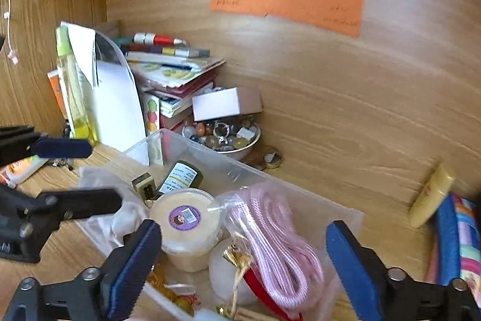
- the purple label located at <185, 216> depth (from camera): 21 centimeters
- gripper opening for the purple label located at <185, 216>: 3 centimeters
